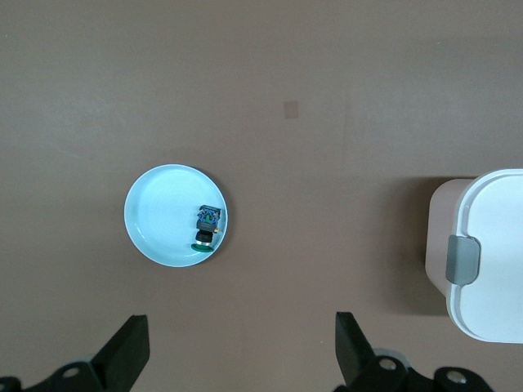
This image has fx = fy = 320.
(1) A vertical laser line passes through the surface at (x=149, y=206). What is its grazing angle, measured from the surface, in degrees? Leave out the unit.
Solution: 88
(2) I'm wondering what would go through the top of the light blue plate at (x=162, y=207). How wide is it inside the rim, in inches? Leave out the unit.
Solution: 7
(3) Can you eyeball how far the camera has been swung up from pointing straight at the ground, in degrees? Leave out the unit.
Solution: 8
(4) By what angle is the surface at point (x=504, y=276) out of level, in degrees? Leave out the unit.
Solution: 0
